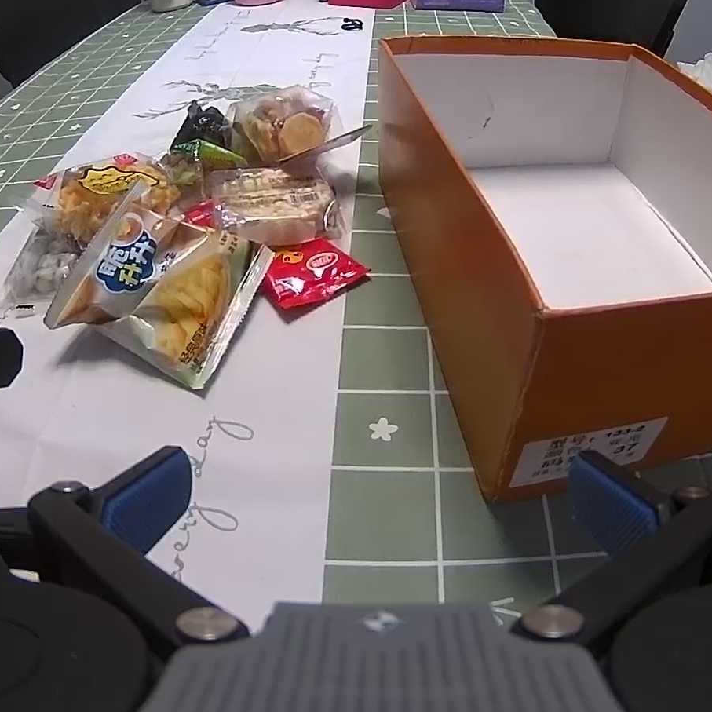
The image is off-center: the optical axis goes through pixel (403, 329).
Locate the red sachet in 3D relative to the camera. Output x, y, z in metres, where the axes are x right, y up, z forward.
(-0.045, 0.026, 0.360)
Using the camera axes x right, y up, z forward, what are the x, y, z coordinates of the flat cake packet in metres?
(-0.073, 0.073, 0.379)
